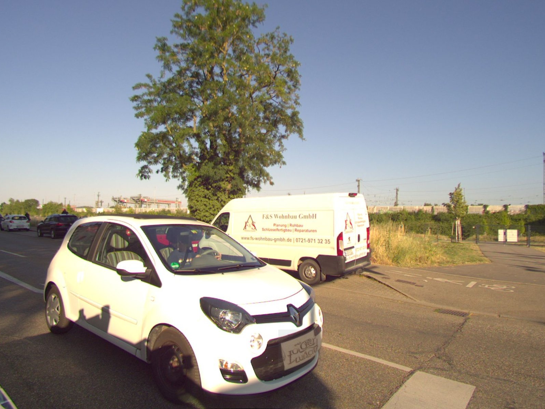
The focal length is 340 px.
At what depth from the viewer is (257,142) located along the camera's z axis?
2039cm

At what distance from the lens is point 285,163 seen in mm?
22328

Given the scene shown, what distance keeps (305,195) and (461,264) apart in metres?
8.26

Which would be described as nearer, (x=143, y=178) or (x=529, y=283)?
(x=529, y=283)

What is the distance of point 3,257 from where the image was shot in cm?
1088

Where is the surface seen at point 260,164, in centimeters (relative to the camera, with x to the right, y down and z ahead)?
(-78, -245, 2141)

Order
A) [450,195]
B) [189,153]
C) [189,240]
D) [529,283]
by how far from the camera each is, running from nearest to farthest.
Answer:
[189,240] < [529,283] < [189,153] < [450,195]

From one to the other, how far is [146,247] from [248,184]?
60.1 ft

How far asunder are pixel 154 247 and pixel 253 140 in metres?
15.6

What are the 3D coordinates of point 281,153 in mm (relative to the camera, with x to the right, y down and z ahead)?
(552, -3229, 22378)

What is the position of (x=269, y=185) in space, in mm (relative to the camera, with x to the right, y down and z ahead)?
(-239, -1189, 22073)

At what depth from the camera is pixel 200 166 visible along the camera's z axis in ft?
70.0

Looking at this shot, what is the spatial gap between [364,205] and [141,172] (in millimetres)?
15829

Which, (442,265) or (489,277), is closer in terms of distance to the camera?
(489,277)

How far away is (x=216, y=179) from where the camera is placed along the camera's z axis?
19300mm

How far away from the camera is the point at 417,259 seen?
1399 cm

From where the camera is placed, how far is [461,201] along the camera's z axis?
34302 millimetres

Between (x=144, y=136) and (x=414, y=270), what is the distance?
15.6 metres

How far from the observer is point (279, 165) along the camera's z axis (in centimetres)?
2197

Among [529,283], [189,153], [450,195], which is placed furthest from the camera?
[450,195]

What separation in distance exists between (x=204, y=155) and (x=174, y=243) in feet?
57.7

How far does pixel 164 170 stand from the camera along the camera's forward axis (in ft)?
79.5
